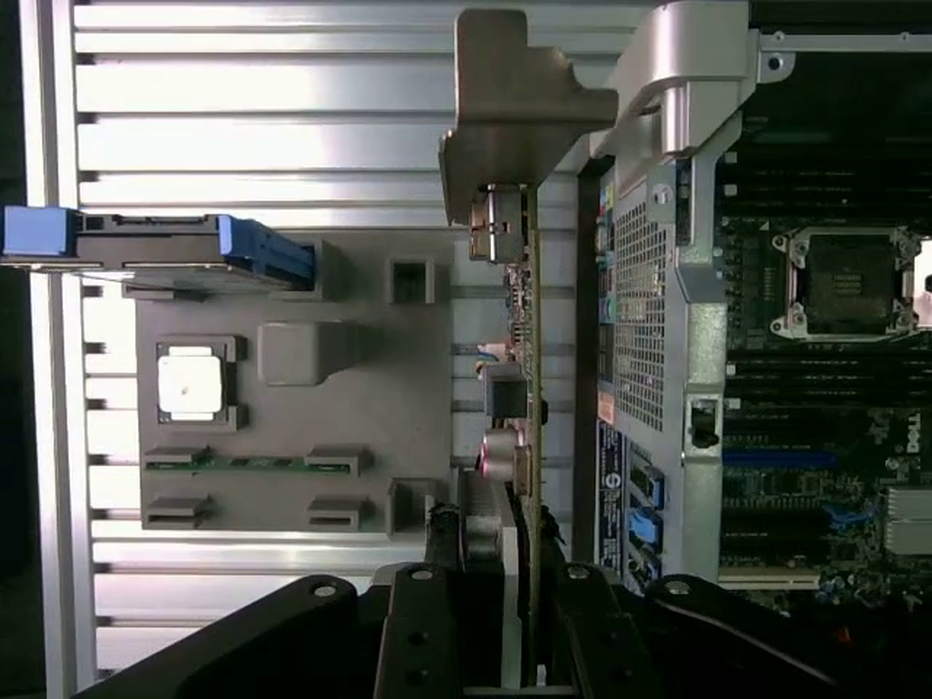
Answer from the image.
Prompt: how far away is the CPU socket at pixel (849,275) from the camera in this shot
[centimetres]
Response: 37.4 centimetres

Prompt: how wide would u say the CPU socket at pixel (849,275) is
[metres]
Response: 0.083 metres

